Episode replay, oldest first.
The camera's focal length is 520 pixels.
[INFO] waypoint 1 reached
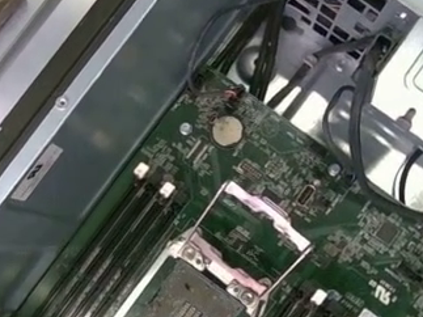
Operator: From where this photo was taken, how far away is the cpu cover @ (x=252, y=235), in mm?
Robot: 334 millimetres.
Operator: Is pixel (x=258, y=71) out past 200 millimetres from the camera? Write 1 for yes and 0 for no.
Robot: 1
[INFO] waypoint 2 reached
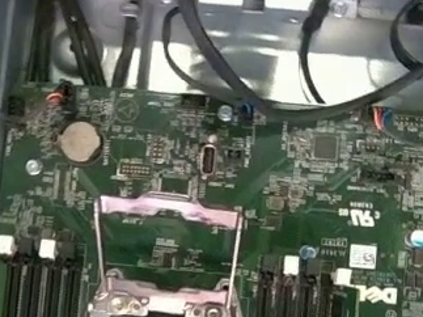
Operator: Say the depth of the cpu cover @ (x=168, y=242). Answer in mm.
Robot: 257 millimetres.
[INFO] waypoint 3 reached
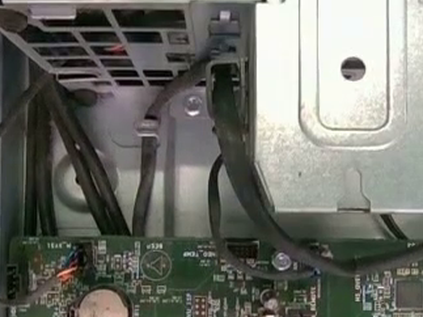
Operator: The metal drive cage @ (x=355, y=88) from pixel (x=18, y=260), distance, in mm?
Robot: 149 millimetres.
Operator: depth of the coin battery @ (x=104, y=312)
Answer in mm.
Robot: 199 millimetres.
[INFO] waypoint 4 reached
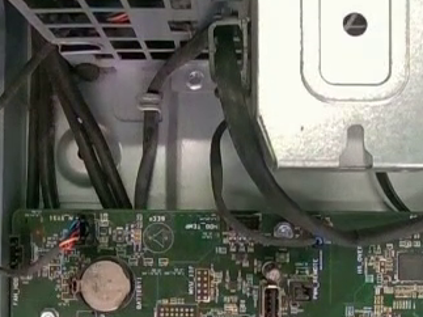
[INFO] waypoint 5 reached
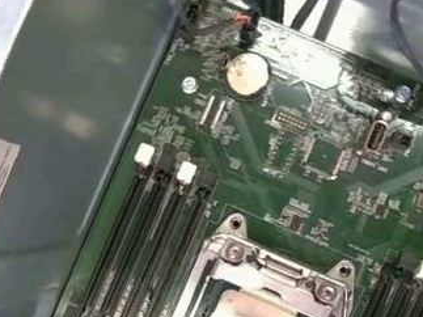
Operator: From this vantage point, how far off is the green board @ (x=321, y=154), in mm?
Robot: 247 millimetres.
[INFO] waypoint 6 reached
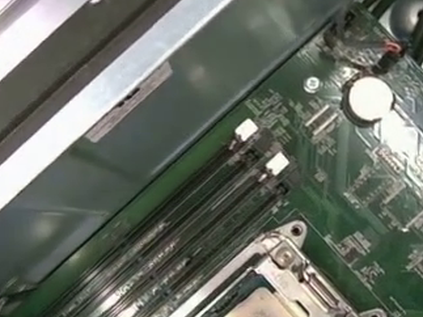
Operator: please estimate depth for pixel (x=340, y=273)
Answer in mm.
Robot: 240 millimetres.
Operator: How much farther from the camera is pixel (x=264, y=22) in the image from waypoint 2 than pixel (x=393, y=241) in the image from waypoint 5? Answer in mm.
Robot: 48 millimetres.
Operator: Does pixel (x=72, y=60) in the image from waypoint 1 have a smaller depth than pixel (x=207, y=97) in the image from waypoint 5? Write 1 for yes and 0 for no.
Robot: 1
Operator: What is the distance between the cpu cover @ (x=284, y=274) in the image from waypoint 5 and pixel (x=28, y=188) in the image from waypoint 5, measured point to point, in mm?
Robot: 124 millimetres.
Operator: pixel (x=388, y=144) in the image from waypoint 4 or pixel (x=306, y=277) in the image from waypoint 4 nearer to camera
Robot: Pixel (x=388, y=144) in the image from waypoint 4.
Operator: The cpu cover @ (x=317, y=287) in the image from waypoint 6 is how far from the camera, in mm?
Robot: 234 millimetres.
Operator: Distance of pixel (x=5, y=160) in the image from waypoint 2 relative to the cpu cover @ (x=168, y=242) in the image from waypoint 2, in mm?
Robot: 93 millimetres.
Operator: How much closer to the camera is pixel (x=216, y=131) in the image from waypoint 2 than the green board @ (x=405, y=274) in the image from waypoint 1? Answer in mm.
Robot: 61 millimetres.
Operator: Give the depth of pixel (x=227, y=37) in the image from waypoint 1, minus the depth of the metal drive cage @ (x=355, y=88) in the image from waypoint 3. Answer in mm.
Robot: 244 millimetres.
